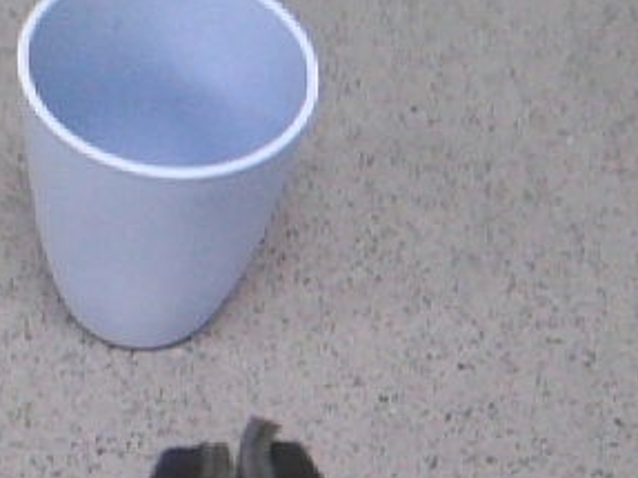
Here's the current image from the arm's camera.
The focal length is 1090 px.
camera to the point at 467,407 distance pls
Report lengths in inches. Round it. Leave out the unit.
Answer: 14
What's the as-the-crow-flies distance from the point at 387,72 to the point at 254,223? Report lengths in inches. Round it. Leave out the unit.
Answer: 7
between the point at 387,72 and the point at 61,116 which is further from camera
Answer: point at 387,72
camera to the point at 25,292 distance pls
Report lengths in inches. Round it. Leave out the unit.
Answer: 14
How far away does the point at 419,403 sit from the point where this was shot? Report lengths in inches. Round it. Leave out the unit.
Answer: 14
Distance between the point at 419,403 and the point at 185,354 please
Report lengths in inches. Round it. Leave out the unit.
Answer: 3
